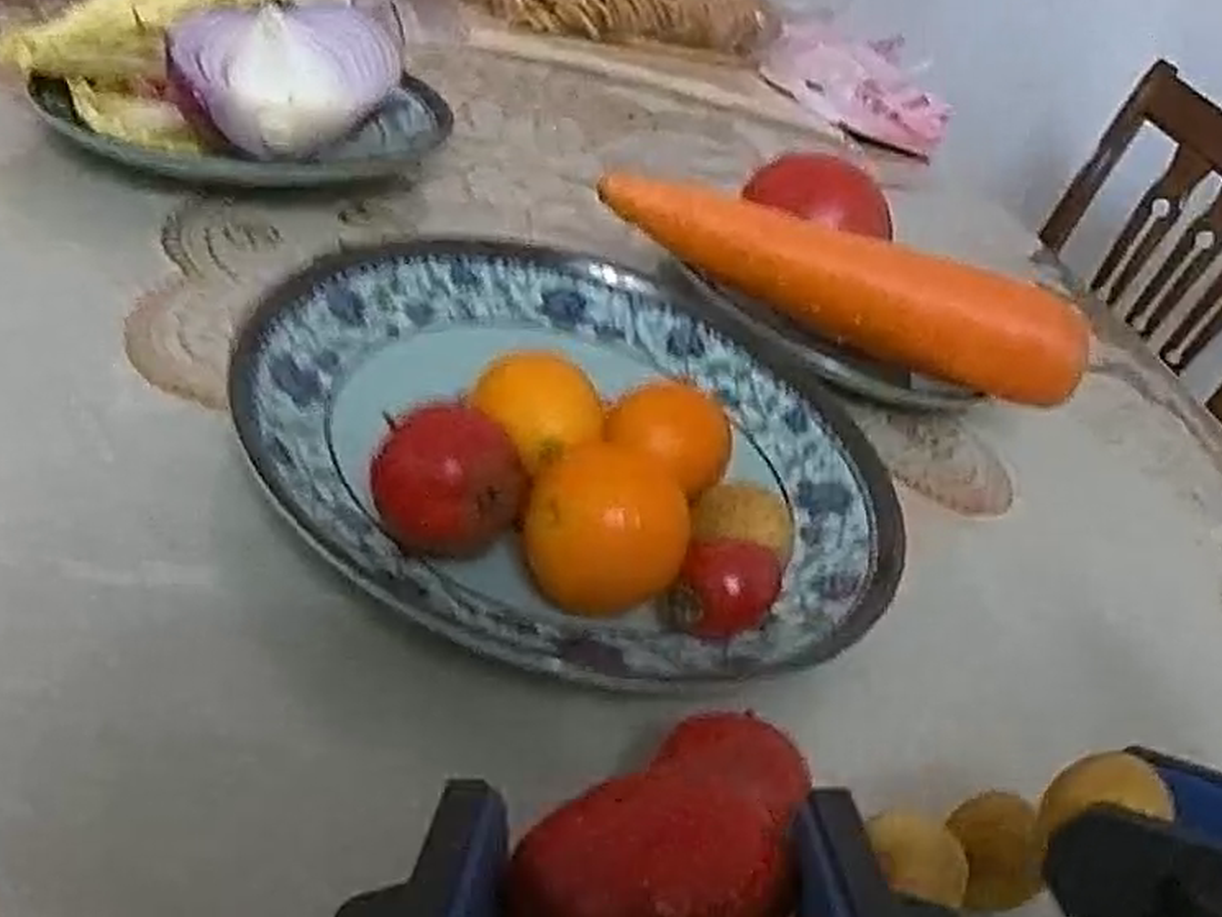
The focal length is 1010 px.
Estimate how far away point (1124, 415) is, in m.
0.465
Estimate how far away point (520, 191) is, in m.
0.396
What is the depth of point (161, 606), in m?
0.184
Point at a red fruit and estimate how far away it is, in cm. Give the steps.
Location: (448, 481)
Edge pixels: (369, 479), (525, 479)
Size in pixels = 525 - 369 = 156 px
Real size ≈ 3.2 cm
Distance = focal length · real size / size in pixels = 1010 · 3.2 / 156 = 20.7 cm
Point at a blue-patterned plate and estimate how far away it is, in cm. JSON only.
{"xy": [374, 333], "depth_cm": 26.6}
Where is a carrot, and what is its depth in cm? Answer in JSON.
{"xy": [994, 333], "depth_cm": 33.0}
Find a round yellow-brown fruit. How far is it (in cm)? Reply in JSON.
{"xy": [994, 822], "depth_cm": 18.9}
